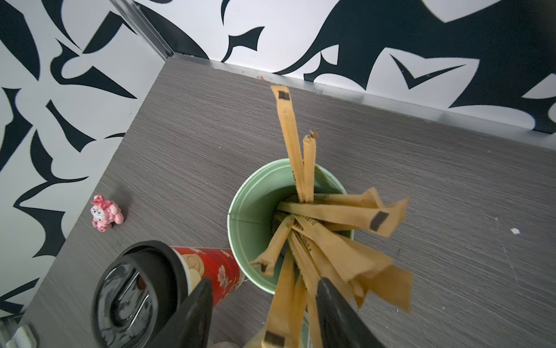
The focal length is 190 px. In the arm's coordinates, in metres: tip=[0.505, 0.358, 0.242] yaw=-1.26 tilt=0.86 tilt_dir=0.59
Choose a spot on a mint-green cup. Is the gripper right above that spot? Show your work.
Mint-green cup: at (252, 216)
Going straight down, the gripper lands at: (288, 276)
Error right in the image ≈ -0.048 m
Error up in the image ≈ 0.048 m
Image right, in the arm's axes = (cos(yaw), sin(yaw)) = (cos(-1.26), sin(-1.26)) = (0.306, -0.952)
Image up, in the arm's axes = (-sin(yaw), cos(yaw)) = (0.952, 0.306)
Move = error right · image right + error up · image up = -0.048 · (0.306, -0.952) + 0.048 · (0.952, 0.306) = (0.031, 0.060) m
Target = tip + move = (0.505, 0.358) + (0.031, 0.060) = (0.536, 0.418) m
Distance to move = √(0.031² + 0.060²) = 0.068 m
Lined up (within 0.02 m)? 0.068 ≥ 0.02, so no
